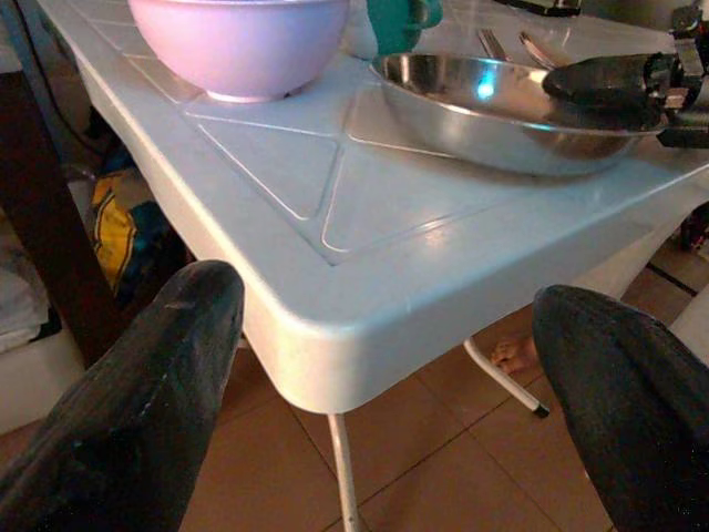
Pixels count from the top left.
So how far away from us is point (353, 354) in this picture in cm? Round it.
16
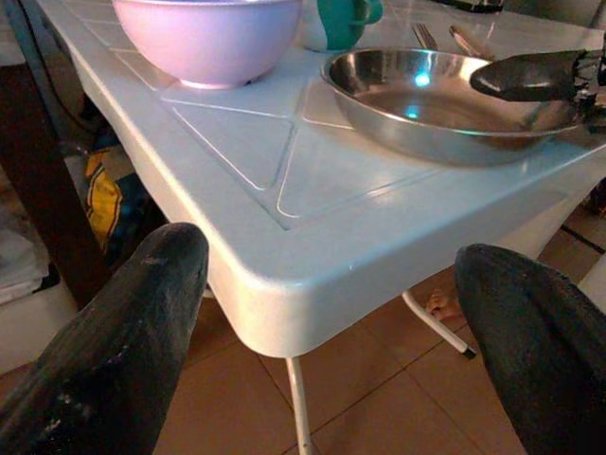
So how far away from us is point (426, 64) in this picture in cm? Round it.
32
